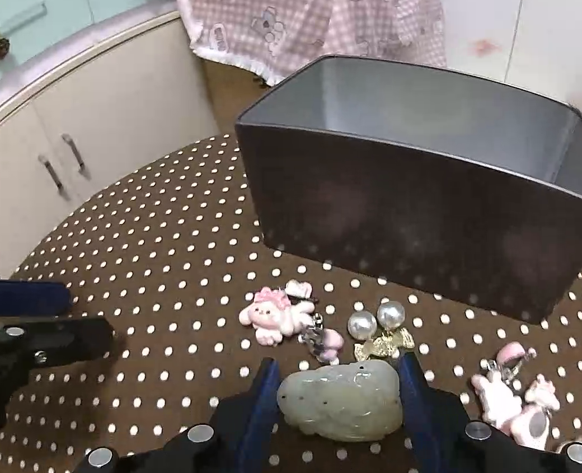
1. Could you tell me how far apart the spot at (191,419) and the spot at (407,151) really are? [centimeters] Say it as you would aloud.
Thirteen centimetres.
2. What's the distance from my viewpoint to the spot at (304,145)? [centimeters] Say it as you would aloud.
Twelve centimetres.
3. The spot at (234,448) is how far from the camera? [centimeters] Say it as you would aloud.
Seven centimetres.
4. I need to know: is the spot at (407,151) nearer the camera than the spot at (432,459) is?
No.
